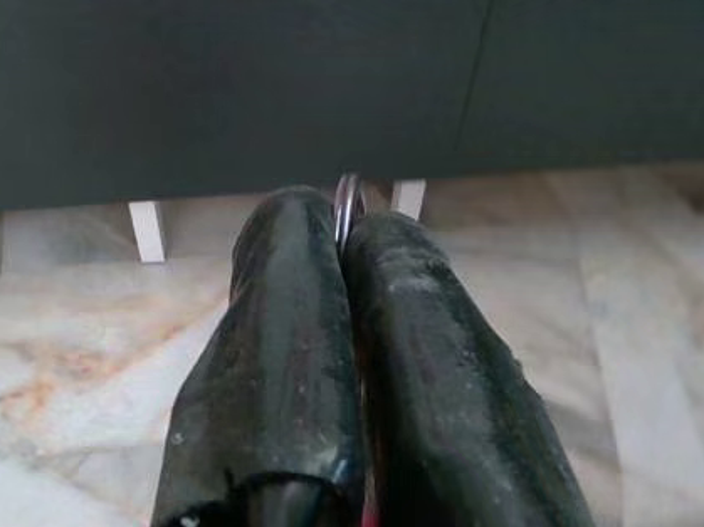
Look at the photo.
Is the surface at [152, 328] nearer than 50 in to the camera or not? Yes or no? Yes
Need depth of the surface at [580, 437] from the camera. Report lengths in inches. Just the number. 35.7
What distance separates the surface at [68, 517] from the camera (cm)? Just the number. 77.1
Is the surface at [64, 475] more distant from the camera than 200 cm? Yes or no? No
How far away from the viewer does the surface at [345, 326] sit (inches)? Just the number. 2.5
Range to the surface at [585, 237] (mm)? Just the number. 1141
